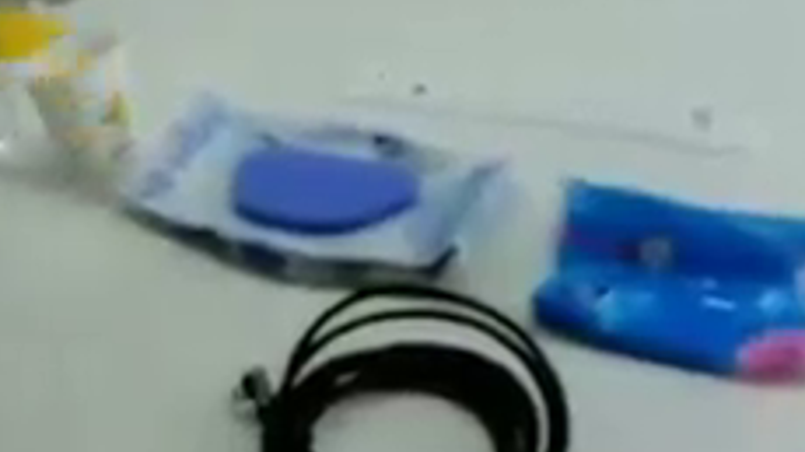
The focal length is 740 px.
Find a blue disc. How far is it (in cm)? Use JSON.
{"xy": [295, 190], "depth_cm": 40.0}
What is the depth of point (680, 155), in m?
0.405
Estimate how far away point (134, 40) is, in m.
0.686
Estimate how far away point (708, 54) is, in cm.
51.6
